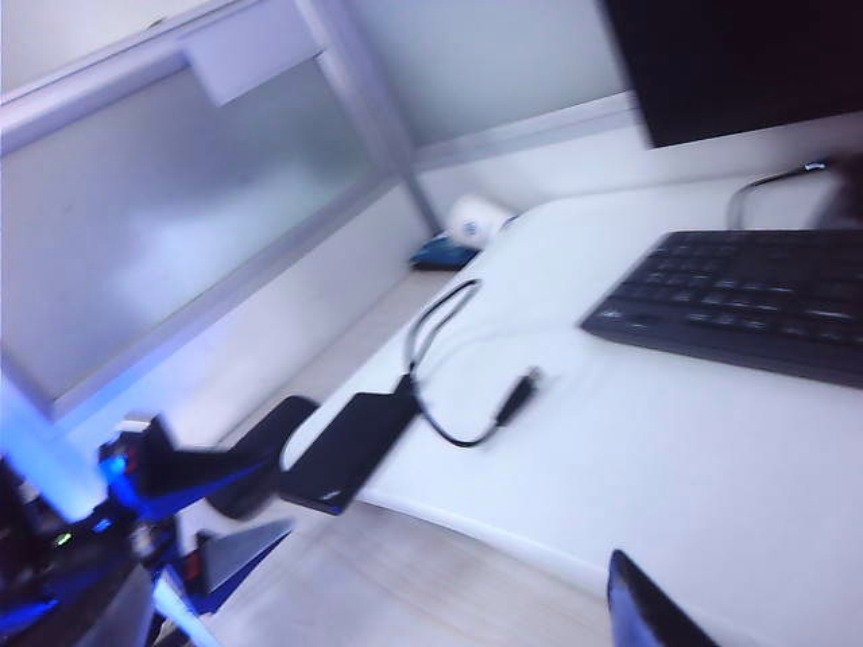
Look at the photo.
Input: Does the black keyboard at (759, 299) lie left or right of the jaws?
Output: Right.
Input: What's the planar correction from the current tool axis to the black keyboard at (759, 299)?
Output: Right by 21.6 cm, then down by 12.0 cm.
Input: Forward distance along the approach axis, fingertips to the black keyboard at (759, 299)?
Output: Around 29.9 cm.
